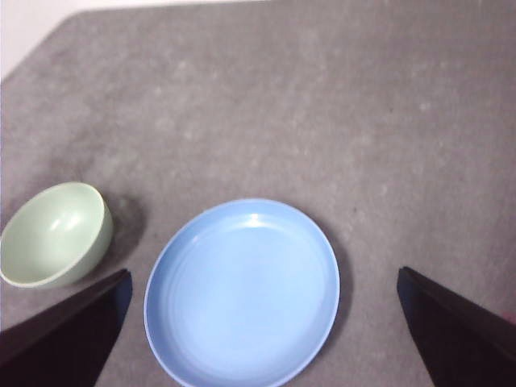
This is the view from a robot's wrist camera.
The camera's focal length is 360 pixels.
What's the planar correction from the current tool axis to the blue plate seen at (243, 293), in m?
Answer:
It's 0.023 metres to the left and 0.165 metres down in the gripper's frame.
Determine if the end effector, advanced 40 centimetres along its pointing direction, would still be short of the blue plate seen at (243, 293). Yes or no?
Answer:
no
